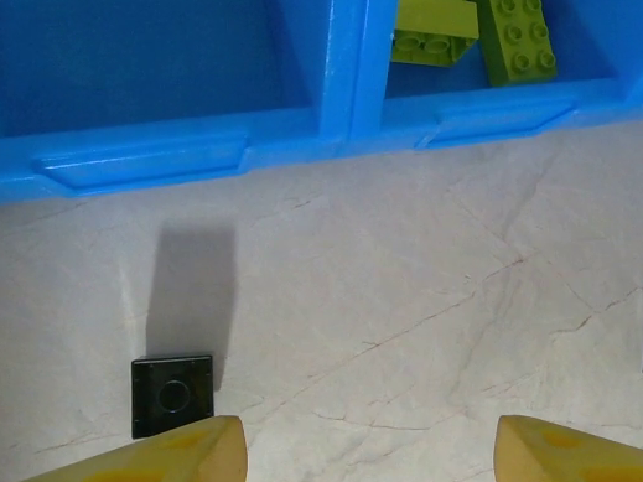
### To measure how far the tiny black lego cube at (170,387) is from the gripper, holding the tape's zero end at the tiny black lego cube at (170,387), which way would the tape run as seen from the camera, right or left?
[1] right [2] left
1

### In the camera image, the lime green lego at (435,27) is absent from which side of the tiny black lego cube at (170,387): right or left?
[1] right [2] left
2

